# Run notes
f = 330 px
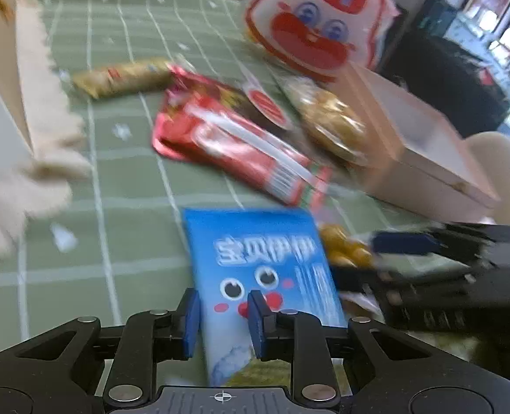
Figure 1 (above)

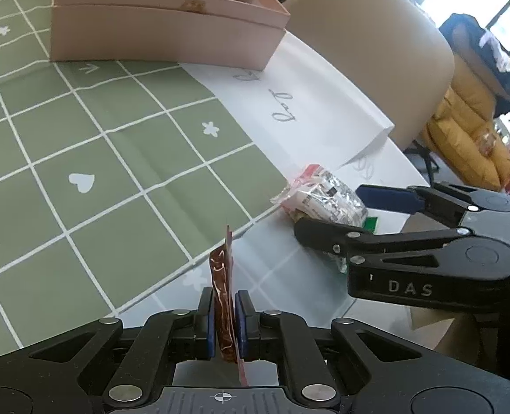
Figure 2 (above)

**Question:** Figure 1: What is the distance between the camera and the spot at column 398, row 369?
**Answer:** approximately 6.6 cm

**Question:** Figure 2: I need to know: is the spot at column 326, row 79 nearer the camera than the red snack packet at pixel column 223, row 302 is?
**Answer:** no

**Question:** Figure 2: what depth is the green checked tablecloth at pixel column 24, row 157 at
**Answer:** approximately 15.8 cm

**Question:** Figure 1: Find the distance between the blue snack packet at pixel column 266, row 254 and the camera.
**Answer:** approximately 18.8 cm

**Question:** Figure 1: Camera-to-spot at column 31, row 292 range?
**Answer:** approximately 14.0 cm

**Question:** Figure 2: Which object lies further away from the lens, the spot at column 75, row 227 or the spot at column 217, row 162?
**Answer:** the spot at column 217, row 162

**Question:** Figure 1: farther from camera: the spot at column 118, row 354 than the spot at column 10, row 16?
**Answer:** no

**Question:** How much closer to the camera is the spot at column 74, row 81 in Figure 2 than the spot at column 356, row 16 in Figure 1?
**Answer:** 20.6 cm

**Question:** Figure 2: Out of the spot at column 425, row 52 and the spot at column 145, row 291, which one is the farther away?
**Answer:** the spot at column 425, row 52

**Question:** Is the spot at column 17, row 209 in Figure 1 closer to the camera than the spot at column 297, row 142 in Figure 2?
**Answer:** yes

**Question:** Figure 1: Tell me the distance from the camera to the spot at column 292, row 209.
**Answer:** approximately 26.5 cm

